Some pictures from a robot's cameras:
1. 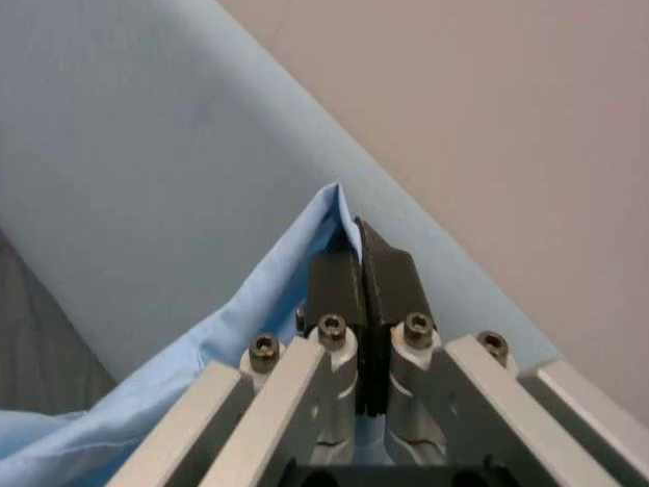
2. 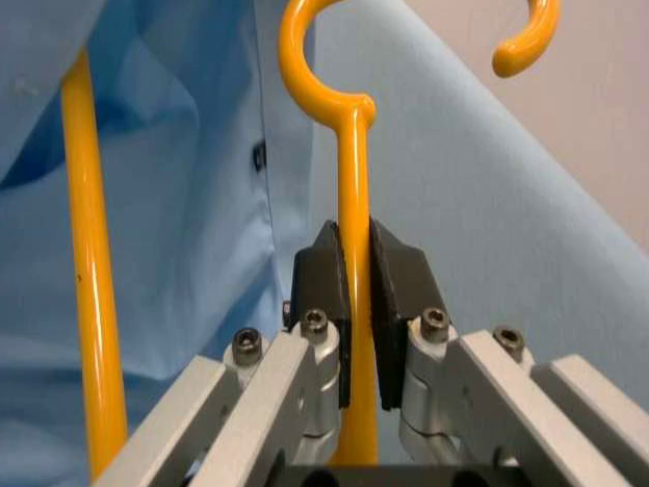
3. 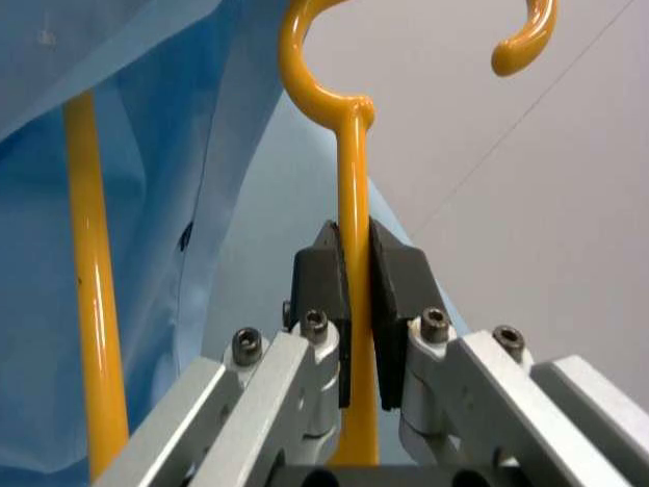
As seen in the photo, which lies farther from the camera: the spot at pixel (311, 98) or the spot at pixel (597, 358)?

That's the spot at pixel (597, 358).

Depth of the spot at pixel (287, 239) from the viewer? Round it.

Depth: 0.55 m.

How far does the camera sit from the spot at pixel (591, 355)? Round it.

Looks like 0.46 m.

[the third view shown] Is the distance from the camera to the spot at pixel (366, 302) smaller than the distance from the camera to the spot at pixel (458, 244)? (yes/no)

Yes.

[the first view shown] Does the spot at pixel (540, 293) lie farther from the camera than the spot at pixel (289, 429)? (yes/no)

Yes.

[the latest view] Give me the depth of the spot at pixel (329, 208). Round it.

Depth: 0.53 m.

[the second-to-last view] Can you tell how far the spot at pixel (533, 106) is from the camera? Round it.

The spot at pixel (533, 106) sits about 0.47 m away.

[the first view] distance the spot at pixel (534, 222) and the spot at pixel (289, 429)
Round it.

Best guess: 0.44 m.

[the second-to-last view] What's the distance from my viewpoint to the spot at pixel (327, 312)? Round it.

Somewhere near 0.09 m.

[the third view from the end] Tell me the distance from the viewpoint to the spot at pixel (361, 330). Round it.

The camera is 0.10 m from the spot at pixel (361, 330).

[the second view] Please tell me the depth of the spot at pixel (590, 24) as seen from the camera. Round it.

0.44 m, roughly.

